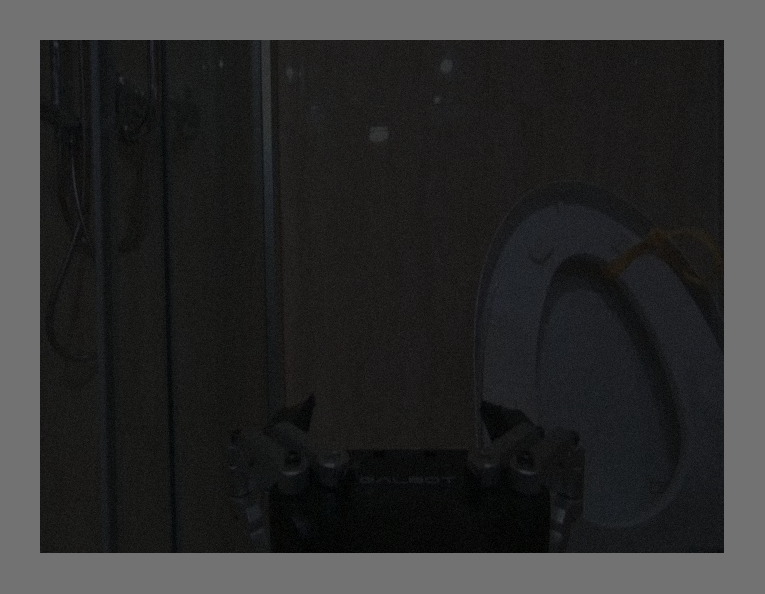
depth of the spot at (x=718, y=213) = 32 inches
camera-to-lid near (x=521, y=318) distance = 21 inches
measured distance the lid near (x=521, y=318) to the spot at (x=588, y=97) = 22 inches
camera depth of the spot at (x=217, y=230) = 26 inches
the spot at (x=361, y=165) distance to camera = 34 inches
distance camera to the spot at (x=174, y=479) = 20 inches
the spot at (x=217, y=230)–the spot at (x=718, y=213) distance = 44 inches
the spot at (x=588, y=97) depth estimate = 33 inches
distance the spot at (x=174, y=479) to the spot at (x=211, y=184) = 15 inches
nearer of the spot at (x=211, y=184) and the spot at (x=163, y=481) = the spot at (x=163, y=481)
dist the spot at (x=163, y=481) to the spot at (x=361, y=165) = 25 inches
